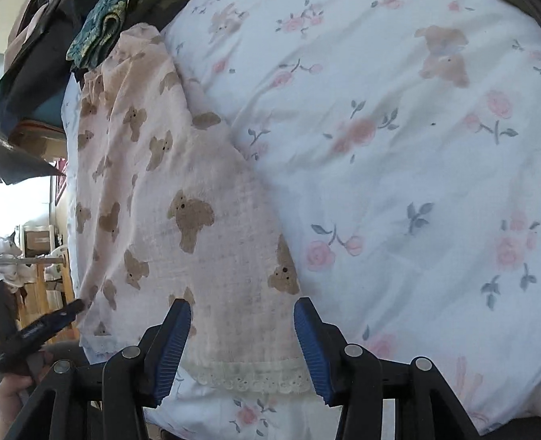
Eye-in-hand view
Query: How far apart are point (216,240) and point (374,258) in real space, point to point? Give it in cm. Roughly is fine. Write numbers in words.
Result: Eleven centimetres.
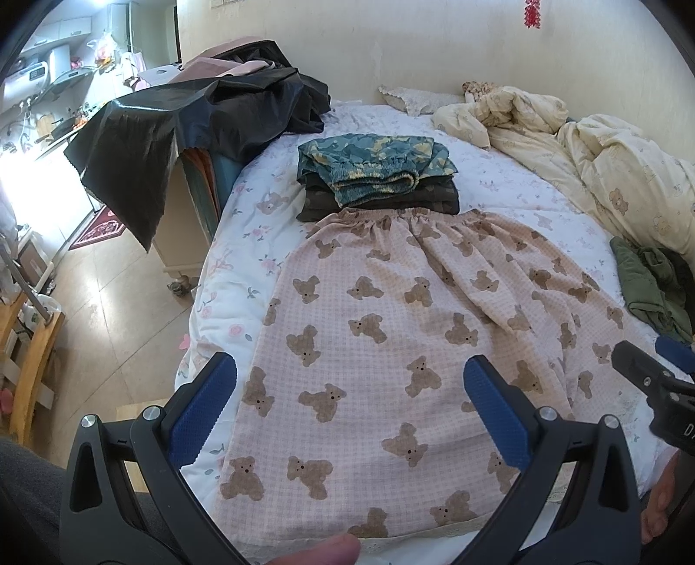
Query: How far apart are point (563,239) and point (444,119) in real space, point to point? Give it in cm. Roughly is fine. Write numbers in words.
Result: Seventy-one centimetres.
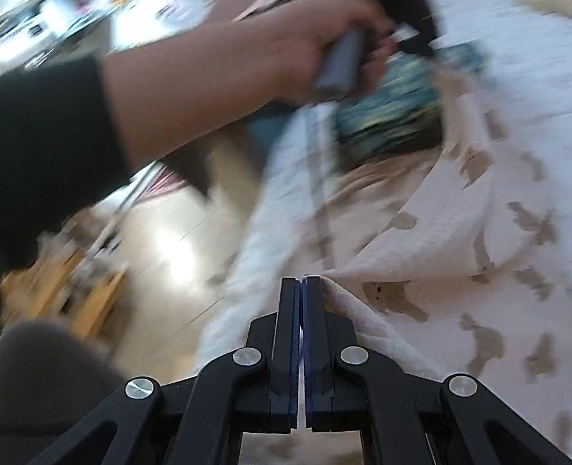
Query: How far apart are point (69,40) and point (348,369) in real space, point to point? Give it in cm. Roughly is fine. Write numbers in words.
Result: Three hundred twenty-four centimetres.
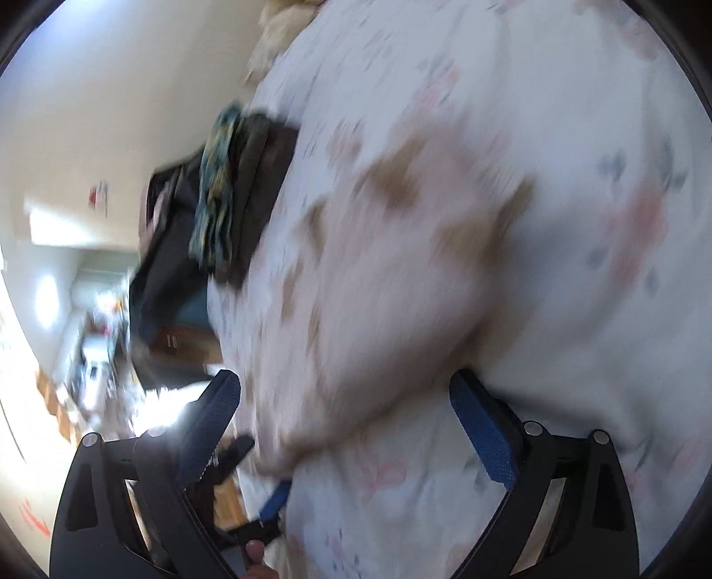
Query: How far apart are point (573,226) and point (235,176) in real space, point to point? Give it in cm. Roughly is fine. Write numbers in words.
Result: Thirty-seven centimetres.
